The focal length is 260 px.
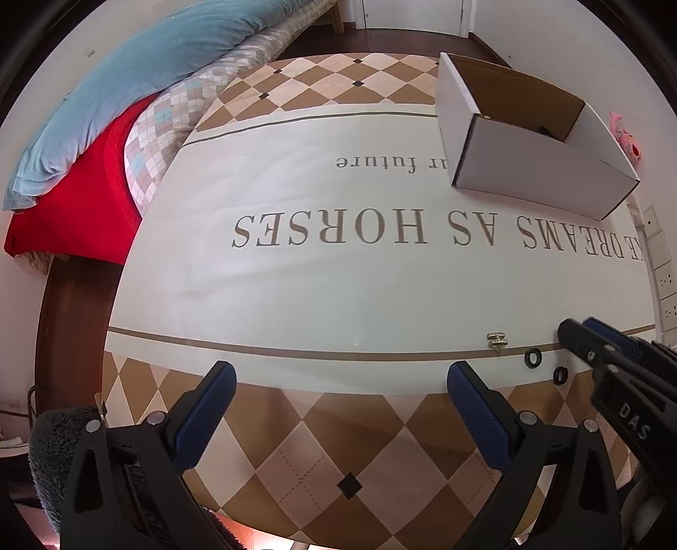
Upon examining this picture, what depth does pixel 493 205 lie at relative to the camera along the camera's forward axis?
0.557ft

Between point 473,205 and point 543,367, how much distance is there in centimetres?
12.8

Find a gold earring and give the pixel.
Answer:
(497, 339)

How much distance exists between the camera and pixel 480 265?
0.513 feet

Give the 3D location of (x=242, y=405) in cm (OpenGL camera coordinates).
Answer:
(-6.3, -7.5, -14.5)

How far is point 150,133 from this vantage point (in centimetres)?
24.8

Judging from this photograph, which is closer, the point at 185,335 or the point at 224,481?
the point at 224,481

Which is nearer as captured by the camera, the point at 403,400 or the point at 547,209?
the point at 403,400

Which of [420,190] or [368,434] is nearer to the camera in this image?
[368,434]

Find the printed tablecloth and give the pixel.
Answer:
(339, 288)

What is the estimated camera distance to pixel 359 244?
17.1 centimetres

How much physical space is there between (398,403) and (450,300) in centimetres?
7.0

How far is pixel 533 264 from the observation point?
15.2cm

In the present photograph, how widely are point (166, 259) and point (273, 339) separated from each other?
5.08 inches

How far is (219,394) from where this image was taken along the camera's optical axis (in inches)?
3.61

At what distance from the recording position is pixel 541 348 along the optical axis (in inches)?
5.23

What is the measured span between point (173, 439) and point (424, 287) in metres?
0.15

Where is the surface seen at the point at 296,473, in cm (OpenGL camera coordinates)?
(-2.7, -11.4, -12.8)

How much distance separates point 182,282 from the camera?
0.18 meters
